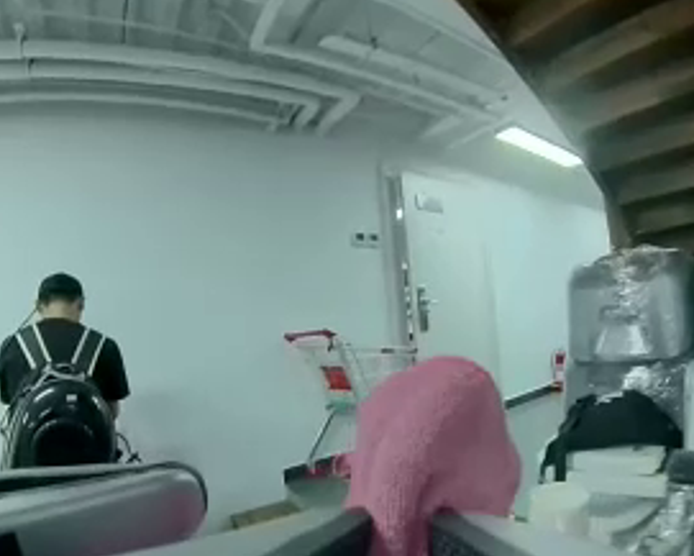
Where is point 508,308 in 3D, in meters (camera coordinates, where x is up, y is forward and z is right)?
(-0.262, 3.282, 1.448)

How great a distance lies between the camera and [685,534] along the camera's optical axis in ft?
0.890

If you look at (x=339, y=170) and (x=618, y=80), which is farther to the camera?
(x=339, y=170)

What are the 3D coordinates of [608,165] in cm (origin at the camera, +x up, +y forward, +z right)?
(63.4, 175.3, 135.7)

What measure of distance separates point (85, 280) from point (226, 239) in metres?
0.778

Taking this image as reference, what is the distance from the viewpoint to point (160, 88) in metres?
1.991

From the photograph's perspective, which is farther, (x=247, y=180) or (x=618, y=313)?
(x=247, y=180)

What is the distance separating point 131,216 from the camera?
1.986 m

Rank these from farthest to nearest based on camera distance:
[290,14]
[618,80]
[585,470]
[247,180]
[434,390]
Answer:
[247,180]
[290,14]
[618,80]
[585,470]
[434,390]

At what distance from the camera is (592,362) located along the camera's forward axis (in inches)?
50.41

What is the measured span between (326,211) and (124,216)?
1.205 meters

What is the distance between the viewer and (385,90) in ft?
7.611

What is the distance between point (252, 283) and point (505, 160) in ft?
9.103

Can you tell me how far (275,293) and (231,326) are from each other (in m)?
0.323

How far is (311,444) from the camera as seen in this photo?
2.241m

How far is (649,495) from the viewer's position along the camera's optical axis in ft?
2.596

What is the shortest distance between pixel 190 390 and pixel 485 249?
2.532 metres

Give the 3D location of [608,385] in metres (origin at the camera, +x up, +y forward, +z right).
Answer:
(-0.390, 1.206, 0.969)

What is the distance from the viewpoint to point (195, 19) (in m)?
1.868

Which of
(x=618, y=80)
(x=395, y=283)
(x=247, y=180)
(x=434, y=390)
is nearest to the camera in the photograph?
(x=434, y=390)

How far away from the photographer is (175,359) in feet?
6.483

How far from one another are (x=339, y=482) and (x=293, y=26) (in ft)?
7.998

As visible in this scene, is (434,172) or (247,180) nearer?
(247,180)
